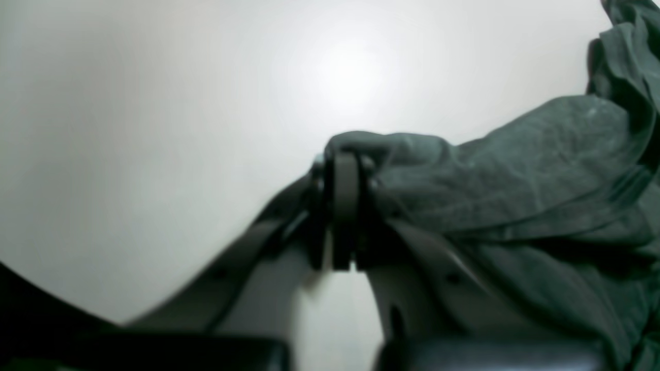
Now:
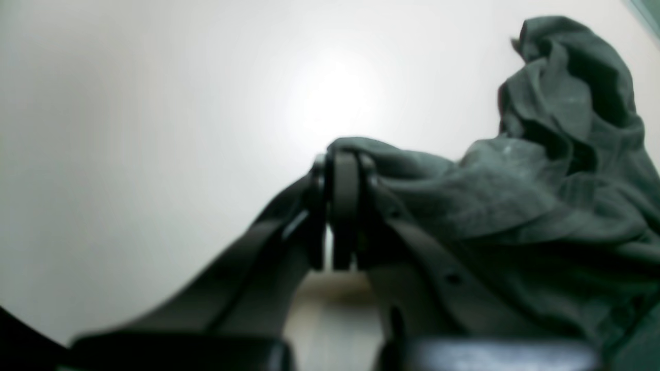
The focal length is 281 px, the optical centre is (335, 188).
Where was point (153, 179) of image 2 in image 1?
[167, 113]
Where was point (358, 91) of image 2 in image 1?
[412, 25]
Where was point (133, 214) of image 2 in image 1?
[143, 153]
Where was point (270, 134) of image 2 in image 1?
[306, 69]
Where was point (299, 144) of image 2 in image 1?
[340, 84]
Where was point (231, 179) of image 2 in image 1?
[259, 119]
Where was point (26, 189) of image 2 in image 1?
[13, 114]
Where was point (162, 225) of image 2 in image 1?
[178, 170]
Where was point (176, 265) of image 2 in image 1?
[194, 217]
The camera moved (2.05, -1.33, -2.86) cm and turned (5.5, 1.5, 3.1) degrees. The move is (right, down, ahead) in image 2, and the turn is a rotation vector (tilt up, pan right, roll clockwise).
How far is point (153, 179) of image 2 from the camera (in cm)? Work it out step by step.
Match in image 1: (167, 113)
Lens distortion: small
With the camera's turn undone = (167, 113) rotated by (-5.5, -1.5, -3.1) degrees = (157, 150)
Shift in y = 150 - 179 = -29 px
Pixels from centre = 150 - 188 = -38 px
Depth = (focal length * move down - pixels from centre * move ahead) / shift = (281 * (-1.33) - (-38) * (-2.86)) / (-29) = (-373.73 - 108.68) / (-29) = -482.41 / (-29) = 16.6 cm
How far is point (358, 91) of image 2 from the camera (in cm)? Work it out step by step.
Match in image 1: (412, 25)
Lens distortion: small
With the camera's turn undone = (412, 25) rotated by (-5.5, -1.5, -3.1) degrees = (393, 57)
Shift in x = 393 - 358 = 35 px
Pixels from centre = 393 - 335 = 58 px
Depth = (focal length * move right - pixels from centre * move ahead) / shift = (281 * 2.05 - 58 * (-2.86)) / 35 = (576.05 - (-165.88)) / 35 = 741.93 / 35 = 21.2 cm
